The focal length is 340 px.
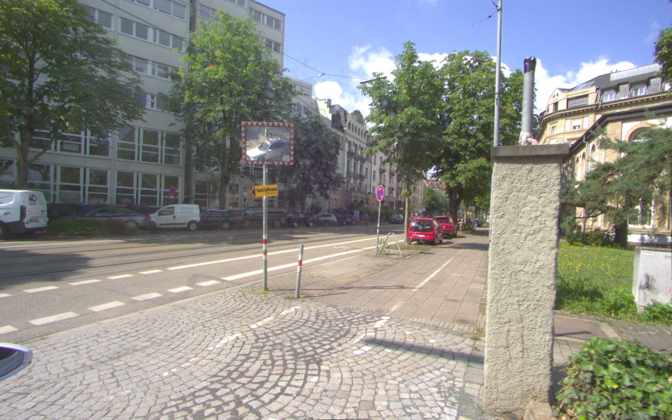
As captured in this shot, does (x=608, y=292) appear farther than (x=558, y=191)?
Yes

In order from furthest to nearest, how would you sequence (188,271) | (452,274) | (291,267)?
(291,267), (452,274), (188,271)

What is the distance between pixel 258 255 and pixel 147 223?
11.5 metres

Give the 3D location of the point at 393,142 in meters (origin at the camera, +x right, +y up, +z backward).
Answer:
(2.56, 3.20, -15.39)

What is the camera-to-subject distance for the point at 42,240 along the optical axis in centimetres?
1333

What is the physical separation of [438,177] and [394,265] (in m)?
23.0

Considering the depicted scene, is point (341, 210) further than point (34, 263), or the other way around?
point (341, 210)

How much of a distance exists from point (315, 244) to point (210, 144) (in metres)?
19.9

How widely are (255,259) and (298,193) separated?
35.6 m

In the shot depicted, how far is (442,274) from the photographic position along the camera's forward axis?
29.1 ft

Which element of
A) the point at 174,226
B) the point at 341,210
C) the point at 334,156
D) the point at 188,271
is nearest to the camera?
the point at 188,271

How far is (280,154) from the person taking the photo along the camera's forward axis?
11959mm

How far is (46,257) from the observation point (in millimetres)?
9222

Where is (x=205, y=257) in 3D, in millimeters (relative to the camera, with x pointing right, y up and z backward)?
(-4110, -1224, -10799)

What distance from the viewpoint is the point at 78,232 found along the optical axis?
53.2 feet

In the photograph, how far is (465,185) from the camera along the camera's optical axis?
26.9 meters

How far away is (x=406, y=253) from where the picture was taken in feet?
46.0

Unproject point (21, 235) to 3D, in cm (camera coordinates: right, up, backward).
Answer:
(-1365, -81, -1489)

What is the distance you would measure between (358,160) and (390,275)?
194 feet

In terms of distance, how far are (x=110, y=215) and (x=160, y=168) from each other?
508 inches

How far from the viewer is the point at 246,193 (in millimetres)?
48931

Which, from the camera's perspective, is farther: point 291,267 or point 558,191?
point 291,267

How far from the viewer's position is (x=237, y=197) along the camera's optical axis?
40595 millimetres
